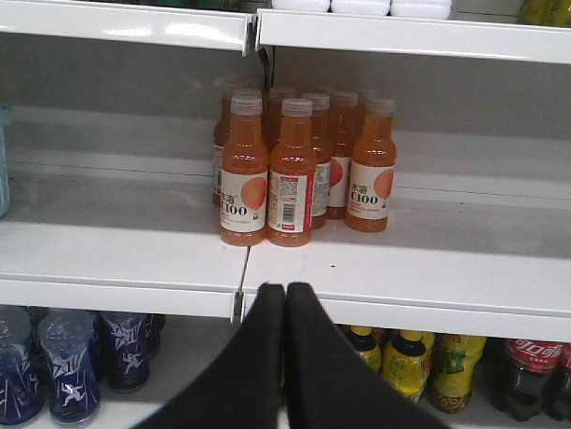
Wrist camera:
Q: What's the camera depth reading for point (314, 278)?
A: 56.7 cm.
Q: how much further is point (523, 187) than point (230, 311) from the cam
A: 29.9 cm.
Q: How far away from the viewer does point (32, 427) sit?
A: 69.1 cm.
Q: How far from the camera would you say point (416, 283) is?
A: 57.3 cm.
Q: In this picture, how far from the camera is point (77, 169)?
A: 83.5 cm.
